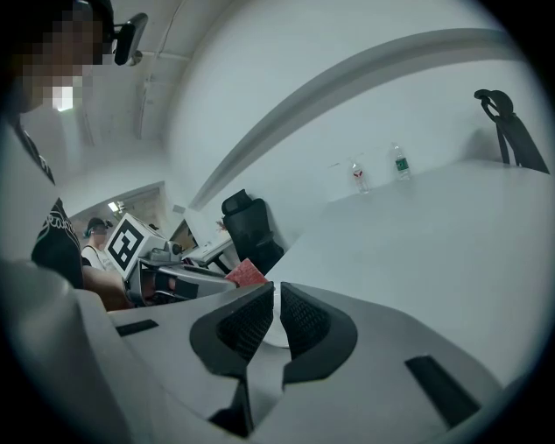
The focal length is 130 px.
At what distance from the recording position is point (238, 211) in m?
1.295

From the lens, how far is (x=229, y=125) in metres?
0.936

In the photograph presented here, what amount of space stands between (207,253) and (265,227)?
69.6cm

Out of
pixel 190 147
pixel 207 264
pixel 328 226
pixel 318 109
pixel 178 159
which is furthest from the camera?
pixel 178 159

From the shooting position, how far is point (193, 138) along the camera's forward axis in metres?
1.266

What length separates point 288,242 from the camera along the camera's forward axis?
4.228 ft

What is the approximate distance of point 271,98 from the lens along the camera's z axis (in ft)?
2.211

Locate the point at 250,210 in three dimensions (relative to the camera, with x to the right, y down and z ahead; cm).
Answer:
(-25.4, -10.8, 124.0)

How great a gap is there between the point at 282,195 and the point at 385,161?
0.786 meters

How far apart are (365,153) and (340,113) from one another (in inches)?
11.51

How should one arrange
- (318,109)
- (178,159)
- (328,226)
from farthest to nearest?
(178,159) → (318,109) → (328,226)

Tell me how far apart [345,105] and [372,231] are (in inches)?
31.21

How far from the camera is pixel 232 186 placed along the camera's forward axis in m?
1.409

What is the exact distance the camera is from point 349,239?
0.347 meters

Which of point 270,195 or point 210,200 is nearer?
point 270,195

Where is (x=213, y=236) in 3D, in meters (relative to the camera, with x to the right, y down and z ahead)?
(-1.130, 0.248, 2.186)

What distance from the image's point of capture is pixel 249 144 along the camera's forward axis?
1029 mm

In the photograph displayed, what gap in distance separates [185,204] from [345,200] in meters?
2.429

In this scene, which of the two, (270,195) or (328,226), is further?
(270,195)

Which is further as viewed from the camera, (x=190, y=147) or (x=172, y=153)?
(x=172, y=153)

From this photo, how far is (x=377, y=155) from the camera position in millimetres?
619

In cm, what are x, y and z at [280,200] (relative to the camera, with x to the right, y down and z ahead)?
(2.6, -18.3, 113.7)

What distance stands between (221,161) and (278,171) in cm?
58.7
